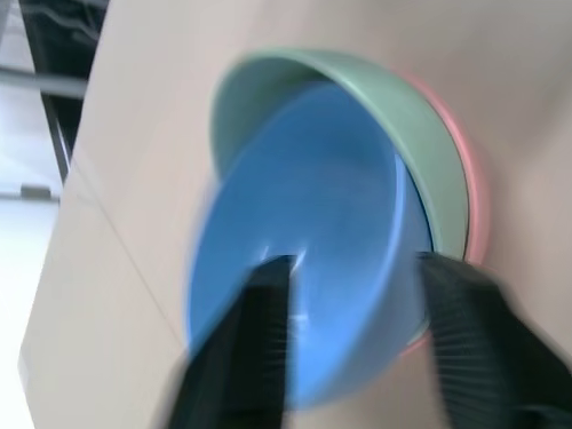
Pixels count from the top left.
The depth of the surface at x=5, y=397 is 0.788 m.
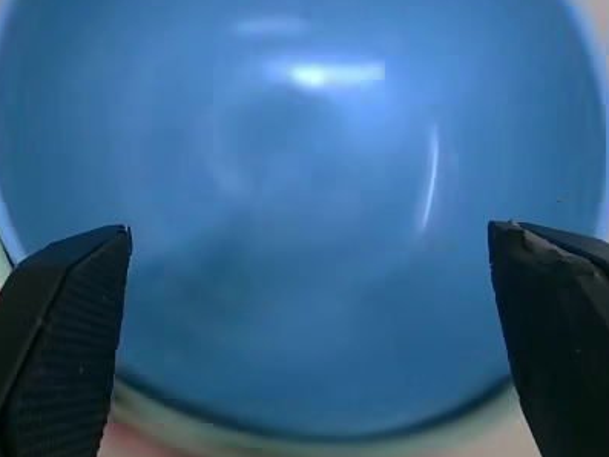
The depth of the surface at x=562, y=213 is 0.153 m.
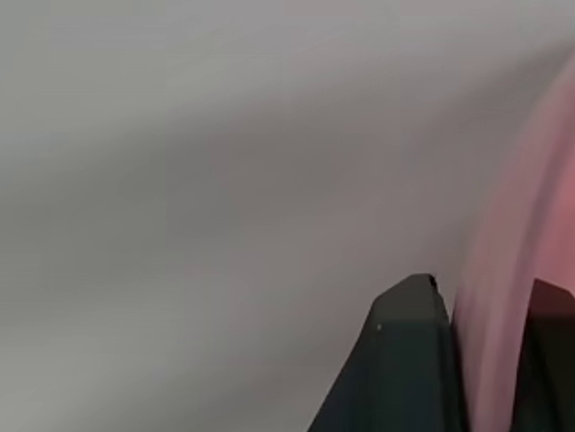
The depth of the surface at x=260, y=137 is 0.142 m.
